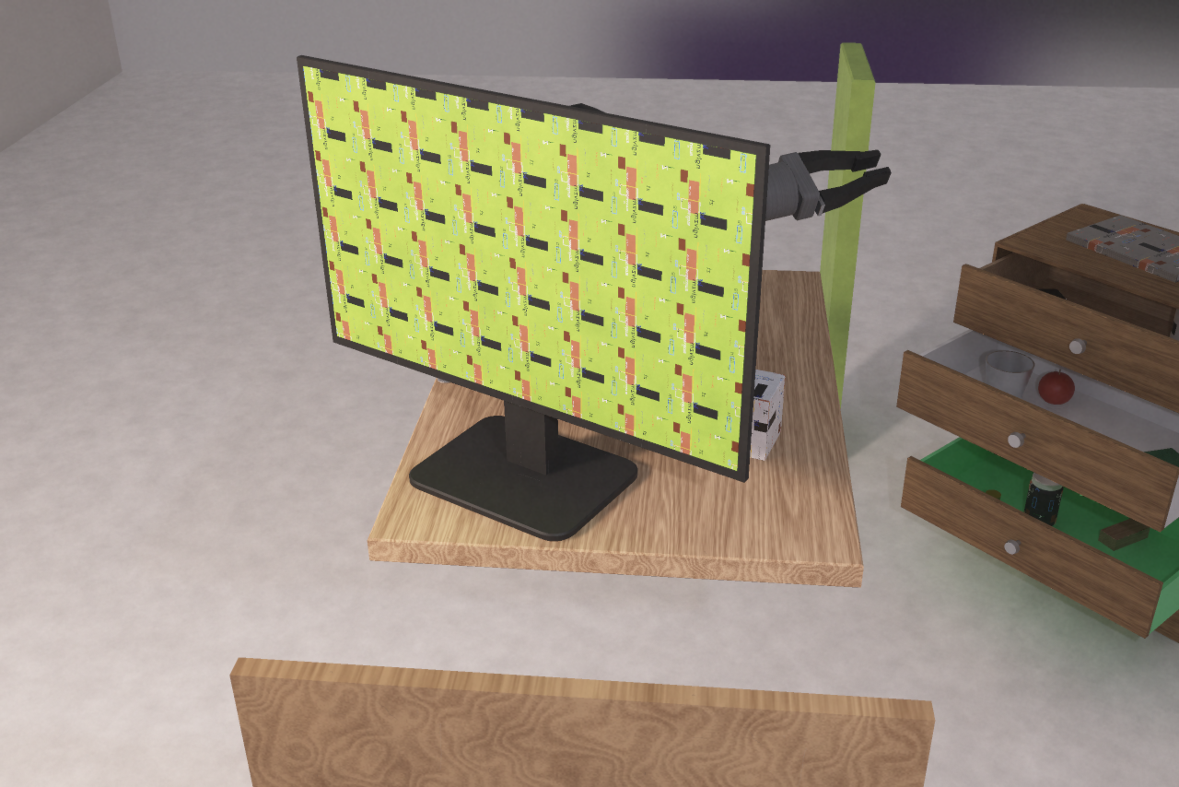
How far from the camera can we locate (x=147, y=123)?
5244mm

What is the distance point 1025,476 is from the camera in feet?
8.556

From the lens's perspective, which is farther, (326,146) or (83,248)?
(83,248)

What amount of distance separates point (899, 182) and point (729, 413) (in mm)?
3598

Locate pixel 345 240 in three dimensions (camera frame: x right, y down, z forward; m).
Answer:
(-0.273, -0.171, 1.381)

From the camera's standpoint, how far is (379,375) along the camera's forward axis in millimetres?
3308

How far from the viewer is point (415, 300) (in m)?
1.358

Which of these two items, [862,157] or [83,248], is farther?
[83,248]

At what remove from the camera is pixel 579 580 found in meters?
2.546

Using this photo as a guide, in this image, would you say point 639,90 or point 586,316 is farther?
point 639,90

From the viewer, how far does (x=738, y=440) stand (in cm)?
118.6

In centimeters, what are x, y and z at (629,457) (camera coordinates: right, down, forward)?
(4.6, 7.4, 142.3)

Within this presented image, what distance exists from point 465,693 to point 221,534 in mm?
1902

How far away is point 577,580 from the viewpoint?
8.353 feet

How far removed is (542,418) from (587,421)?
0.070 metres

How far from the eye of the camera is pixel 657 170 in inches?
43.54

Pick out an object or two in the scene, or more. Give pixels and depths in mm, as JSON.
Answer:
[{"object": "monitor", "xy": [542, 279], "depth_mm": 1239}]

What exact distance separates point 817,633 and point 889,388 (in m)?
1.013
